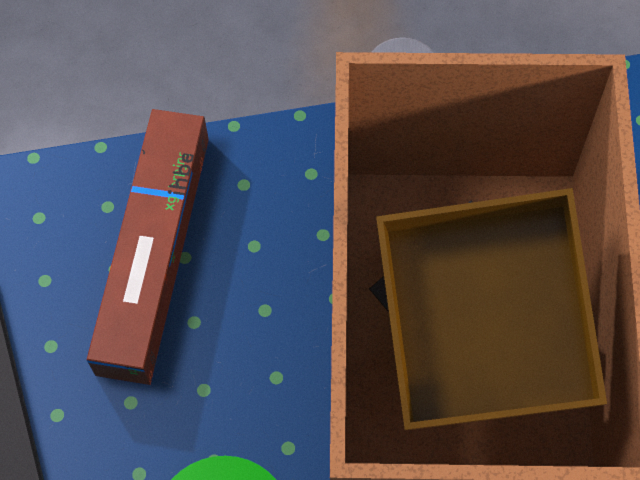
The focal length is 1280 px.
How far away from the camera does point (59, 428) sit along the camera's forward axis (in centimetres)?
95.5

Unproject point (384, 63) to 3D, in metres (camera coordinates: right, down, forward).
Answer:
(0.045, -0.122, 0.885)

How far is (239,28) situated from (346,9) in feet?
0.57

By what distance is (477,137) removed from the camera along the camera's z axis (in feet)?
3.21

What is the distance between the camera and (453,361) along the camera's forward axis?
84.4 centimetres

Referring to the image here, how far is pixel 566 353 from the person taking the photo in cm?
83.5

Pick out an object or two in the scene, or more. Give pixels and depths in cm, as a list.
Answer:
- tray (490, 310): 84.6 cm

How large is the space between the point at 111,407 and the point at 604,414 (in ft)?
1.19

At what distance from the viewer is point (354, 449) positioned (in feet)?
3.09

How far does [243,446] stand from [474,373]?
7.94 inches

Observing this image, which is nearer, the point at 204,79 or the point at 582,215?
the point at 582,215

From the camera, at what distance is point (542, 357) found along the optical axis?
83.7cm

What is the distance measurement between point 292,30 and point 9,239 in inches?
41.92

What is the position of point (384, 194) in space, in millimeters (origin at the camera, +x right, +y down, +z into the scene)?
(52, -37, 1029)

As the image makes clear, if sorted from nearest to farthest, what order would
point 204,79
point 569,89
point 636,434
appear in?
point 636,434, point 569,89, point 204,79

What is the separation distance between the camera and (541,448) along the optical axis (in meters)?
0.94

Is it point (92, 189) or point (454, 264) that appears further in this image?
point (92, 189)

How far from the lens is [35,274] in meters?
1.01
